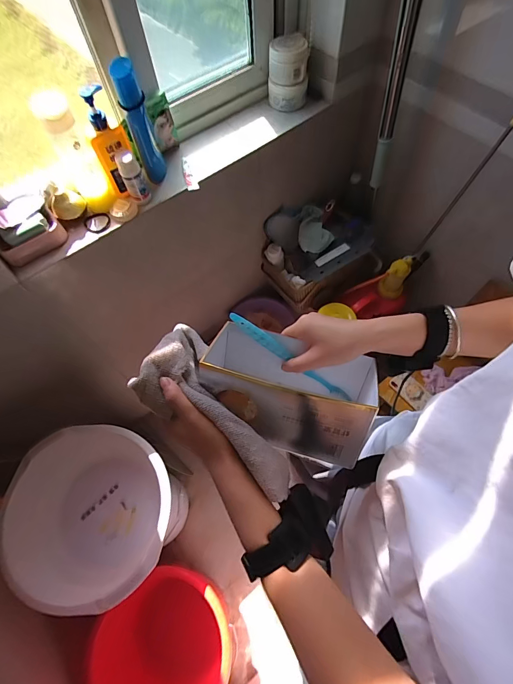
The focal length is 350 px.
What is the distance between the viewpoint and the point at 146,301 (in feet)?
3.463

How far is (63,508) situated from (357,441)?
867 mm

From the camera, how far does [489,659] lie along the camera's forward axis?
17.9cm

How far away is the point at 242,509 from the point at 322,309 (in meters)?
0.835

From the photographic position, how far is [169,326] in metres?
1.116

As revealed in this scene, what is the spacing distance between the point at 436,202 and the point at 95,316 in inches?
40.76

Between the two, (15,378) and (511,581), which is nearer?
(511,581)

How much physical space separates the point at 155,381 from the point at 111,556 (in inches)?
31.07

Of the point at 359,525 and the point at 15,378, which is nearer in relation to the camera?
the point at 359,525

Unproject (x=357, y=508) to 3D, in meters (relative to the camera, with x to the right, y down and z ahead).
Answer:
(0.122, 0.199, 0.415)

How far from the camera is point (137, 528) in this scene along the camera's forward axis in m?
0.944

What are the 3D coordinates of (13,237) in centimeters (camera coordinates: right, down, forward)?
(-46.1, -19.9, 65.6)

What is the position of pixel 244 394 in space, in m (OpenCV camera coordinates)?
(-0.012, 0.053, 0.354)

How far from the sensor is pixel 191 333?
42.5 centimetres

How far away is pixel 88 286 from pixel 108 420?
426mm

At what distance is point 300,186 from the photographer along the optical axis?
110.0 centimetres

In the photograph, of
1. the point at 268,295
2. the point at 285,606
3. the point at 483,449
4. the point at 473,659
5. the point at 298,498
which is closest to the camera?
the point at 473,659

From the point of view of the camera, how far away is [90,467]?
3.109ft

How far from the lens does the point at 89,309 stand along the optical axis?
100.0 cm

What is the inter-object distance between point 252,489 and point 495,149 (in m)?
0.853

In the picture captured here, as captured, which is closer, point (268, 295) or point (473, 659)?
point (473, 659)

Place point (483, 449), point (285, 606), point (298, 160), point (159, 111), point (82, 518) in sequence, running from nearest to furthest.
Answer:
1. point (483, 449)
2. point (285, 606)
3. point (159, 111)
4. point (82, 518)
5. point (298, 160)

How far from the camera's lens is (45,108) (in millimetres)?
560
